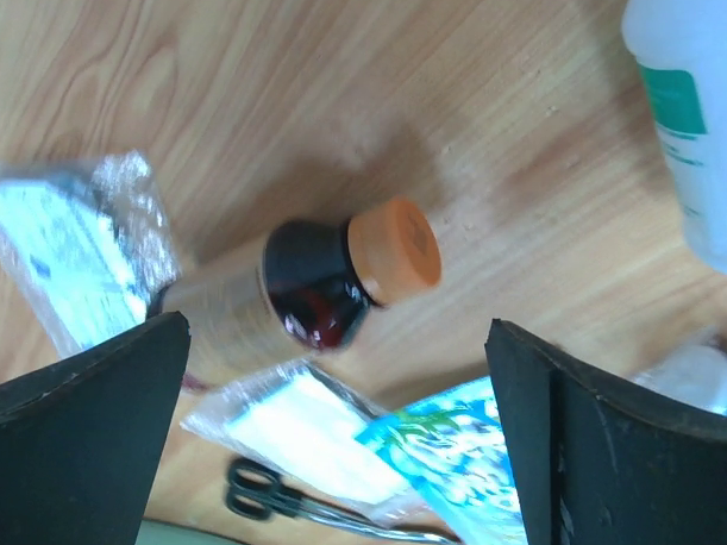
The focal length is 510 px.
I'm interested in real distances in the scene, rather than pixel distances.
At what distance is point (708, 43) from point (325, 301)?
0.10 metres

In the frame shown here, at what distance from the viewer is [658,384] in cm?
18.2

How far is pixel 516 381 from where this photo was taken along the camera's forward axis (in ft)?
0.40

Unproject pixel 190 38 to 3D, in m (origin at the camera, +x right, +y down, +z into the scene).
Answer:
(-0.051, -0.069, 0.147)

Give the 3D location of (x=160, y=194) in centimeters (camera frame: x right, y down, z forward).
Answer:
(-7.4, -2.8, 18.4)

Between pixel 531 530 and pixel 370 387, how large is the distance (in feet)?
0.39

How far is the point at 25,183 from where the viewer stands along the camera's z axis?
7.10 inches

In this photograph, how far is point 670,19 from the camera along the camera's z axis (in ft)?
0.31

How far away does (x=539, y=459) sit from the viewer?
107 millimetres

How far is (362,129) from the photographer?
154 mm

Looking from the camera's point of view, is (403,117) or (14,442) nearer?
(14,442)

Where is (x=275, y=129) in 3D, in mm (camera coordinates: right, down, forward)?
(-28, -45, 160)

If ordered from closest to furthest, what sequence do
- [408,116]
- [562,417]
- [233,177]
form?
1. [562,417]
2. [408,116]
3. [233,177]

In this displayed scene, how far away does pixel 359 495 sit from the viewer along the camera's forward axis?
0.909ft

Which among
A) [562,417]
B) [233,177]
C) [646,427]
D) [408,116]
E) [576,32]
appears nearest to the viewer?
[646,427]

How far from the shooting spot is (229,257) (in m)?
0.16

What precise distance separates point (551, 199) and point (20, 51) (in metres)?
0.17

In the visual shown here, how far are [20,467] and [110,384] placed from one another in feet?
0.09

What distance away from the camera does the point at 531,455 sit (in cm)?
11.1

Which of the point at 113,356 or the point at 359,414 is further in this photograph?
the point at 359,414

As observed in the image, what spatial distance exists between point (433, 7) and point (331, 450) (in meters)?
0.20

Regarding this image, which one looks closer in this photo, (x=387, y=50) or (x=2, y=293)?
(x=387, y=50)

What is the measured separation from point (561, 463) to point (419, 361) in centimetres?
11.7
